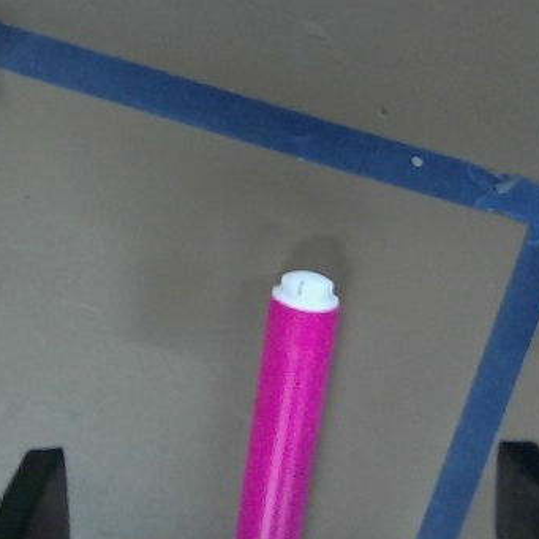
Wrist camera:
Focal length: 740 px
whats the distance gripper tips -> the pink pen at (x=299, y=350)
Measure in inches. 1.0 inches.
